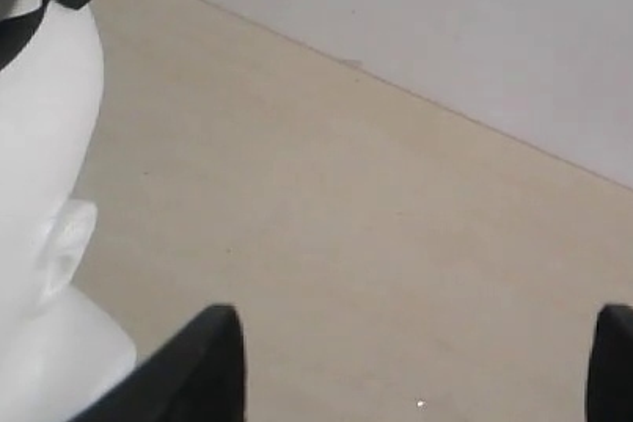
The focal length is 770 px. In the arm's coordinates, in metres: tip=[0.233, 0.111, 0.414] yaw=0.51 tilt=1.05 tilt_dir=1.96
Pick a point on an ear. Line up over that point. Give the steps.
Ear: at (58, 256)
Where the gripper would land: below the image
Offset right in the image ≈ -0.103 m
Offset up in the image ≈ 0.107 m
Image right, in the arm's axes = (cos(yaw), sin(yaw)) = (cos(0.51), sin(0.51)) = (0.873, 0.488)
Image up, in the arm's axes = (-sin(yaw), cos(yaw)) = (-0.488, 0.873)
Move = offset right * image right + offset up * image up = -0.103 * (0.873, 0.488) + 0.107 * (-0.488, 0.873) = (-0.142, 0.043) m
Goal = tip + move = (0.233, 0.111) + (-0.142, 0.043) = (0.091, 0.154) m
Length of the move = sqrt((-0.142)^2 + 0.043^2) = 0.148 m
Lined up already (within 0.02 m)? 0.148 >= 0.02, so no
